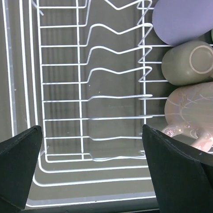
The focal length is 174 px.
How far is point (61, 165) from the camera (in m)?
0.319
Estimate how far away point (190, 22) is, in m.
0.205
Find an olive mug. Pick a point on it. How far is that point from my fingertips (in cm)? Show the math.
Where the fingertips would meet: at (91, 129), depth: about 14.9 cm
Olive mug: at (187, 64), depth: about 23.8 cm
Ahead = object depth - fingertip depth = 23.8 - 14.9 = 8.9 cm
Right of the fingertips: about 13.4 cm
Down from the fingertips: about -7.8 cm
Straight-line distance = sqrt(ahead^2 + right^2 + down^2) = sqrt(8.9^2 + 13.4^2 + (-7.8)^2) = 17.9 cm
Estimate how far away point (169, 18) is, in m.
0.231
